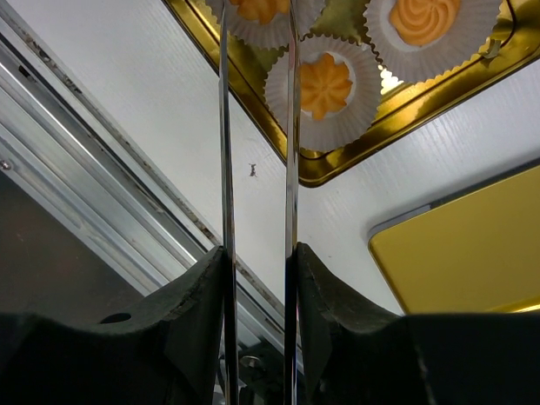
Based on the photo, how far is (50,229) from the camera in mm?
364

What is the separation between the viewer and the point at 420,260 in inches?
12.89

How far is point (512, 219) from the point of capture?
0.961 ft

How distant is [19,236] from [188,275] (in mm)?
364

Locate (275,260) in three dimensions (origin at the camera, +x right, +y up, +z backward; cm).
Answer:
(0.5, -5.9, -35.0)

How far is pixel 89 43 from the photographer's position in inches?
10.47

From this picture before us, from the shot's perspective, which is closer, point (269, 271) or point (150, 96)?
point (150, 96)

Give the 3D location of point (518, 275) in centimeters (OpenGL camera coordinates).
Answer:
(23.8, -7.0, -32.2)

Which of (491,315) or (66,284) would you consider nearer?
(491,315)

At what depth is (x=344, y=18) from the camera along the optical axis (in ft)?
0.731

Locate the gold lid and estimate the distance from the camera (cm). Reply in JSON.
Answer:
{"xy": [463, 248], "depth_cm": 31.4}

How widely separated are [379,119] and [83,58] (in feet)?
0.779

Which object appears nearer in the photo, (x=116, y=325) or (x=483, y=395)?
(x=483, y=395)

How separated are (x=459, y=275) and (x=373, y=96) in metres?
0.209

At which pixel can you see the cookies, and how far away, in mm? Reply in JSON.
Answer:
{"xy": [324, 86], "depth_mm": 244}

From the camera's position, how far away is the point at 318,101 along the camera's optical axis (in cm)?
25.0

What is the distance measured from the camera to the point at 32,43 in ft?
0.901

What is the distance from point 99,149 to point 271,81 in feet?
0.591

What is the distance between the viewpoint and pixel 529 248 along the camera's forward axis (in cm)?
30.5
